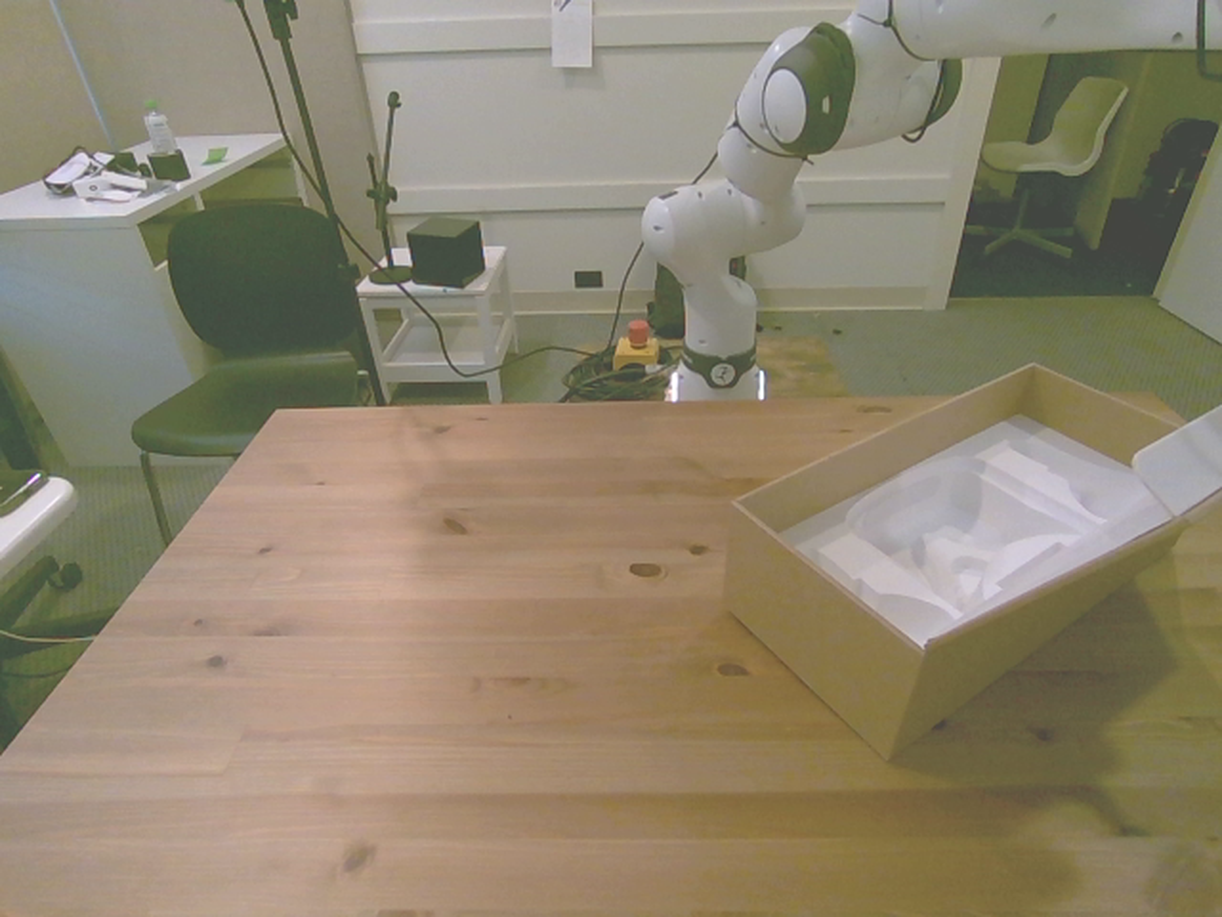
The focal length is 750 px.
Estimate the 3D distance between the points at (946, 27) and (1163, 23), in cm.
15.5
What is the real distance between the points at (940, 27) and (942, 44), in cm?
2.1
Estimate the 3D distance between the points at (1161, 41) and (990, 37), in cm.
12.3
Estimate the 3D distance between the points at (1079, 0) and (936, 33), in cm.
10.6
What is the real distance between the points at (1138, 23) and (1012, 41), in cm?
8.8
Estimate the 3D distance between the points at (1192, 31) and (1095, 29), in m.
0.06
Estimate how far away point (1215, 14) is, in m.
0.55
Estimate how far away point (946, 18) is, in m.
0.63
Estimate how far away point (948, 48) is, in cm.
65.7
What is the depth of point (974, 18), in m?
0.61
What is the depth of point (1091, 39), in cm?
59.9
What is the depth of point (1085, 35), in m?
0.60
